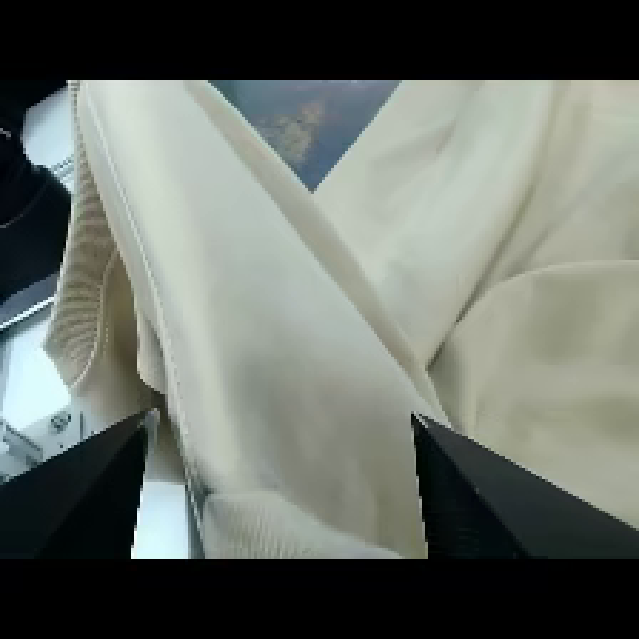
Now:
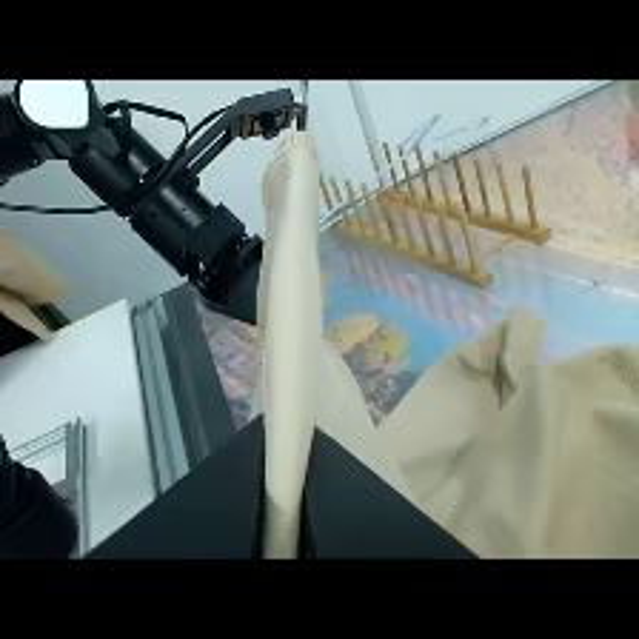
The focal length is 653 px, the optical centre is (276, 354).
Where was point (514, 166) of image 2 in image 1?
out of view
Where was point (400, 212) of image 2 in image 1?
out of view
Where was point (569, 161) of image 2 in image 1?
out of view
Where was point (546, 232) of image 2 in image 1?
out of view
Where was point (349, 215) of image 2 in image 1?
out of view
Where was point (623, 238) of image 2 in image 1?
out of view
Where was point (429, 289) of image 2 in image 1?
out of view
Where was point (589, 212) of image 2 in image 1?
out of view
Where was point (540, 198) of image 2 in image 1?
out of view
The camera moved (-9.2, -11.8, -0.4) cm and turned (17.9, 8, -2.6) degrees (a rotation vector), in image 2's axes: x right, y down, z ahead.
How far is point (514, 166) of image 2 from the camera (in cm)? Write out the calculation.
Match in image 1: out of view, so can't triangulate
Depth by eye ≈ 106.4 cm
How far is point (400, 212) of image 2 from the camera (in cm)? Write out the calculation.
Match in image 1: out of view, so can't triangulate
Depth by eye ≈ 107.2 cm
